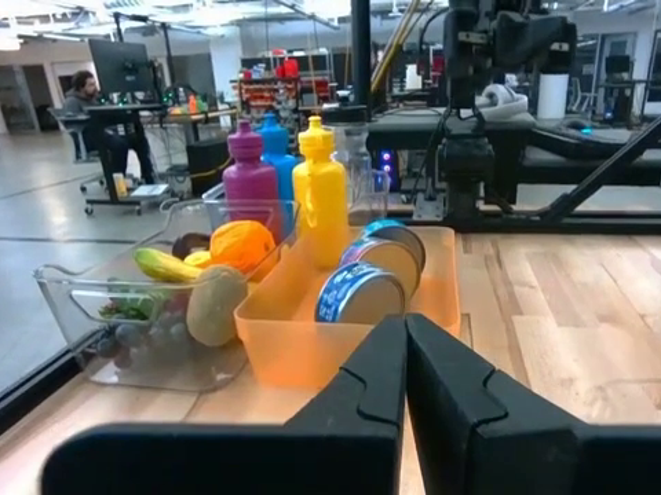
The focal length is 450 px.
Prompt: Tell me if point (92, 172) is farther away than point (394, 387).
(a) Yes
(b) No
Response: (a) Yes

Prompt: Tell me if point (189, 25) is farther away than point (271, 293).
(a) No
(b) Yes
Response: (b) Yes

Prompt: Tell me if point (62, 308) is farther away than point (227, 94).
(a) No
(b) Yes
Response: (a) No

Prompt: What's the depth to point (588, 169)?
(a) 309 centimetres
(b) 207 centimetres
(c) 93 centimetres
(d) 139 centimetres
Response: (c) 93 centimetres

